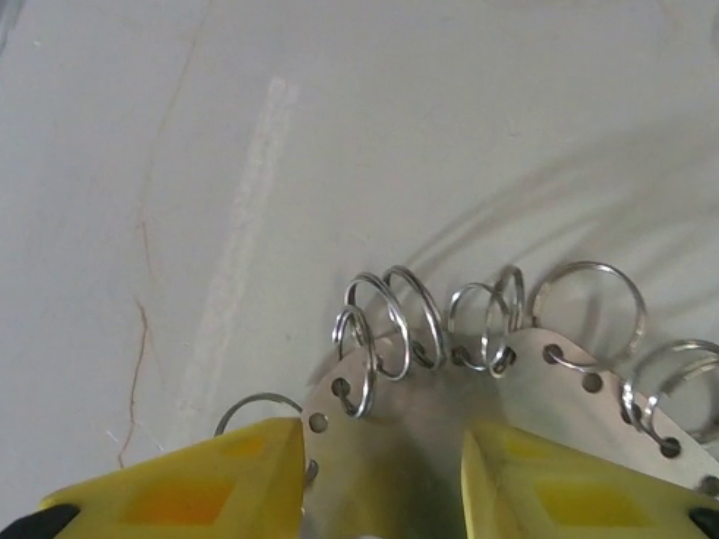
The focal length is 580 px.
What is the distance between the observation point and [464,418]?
0.409 feet

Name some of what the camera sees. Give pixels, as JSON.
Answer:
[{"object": "keyring", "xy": [552, 356]}]

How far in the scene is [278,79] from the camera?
142mm

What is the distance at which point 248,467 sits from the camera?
0.246 feet

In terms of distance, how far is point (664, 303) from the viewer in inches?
4.81

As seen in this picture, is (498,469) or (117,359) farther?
(117,359)

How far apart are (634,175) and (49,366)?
0.145m

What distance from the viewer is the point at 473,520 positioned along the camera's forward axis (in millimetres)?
86

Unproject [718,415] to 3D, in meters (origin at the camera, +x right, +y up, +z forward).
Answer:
(0.074, -0.030, 0.118)

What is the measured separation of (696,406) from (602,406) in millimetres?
19

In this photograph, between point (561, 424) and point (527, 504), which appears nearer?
point (527, 504)

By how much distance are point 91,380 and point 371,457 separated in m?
0.069

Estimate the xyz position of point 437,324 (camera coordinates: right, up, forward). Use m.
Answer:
(0.017, -0.012, 0.128)

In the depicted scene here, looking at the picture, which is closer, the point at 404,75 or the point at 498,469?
the point at 498,469

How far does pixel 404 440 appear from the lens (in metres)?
0.126

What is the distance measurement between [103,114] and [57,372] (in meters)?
0.065

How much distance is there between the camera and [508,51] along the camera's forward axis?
134 mm

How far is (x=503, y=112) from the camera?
0.133 meters
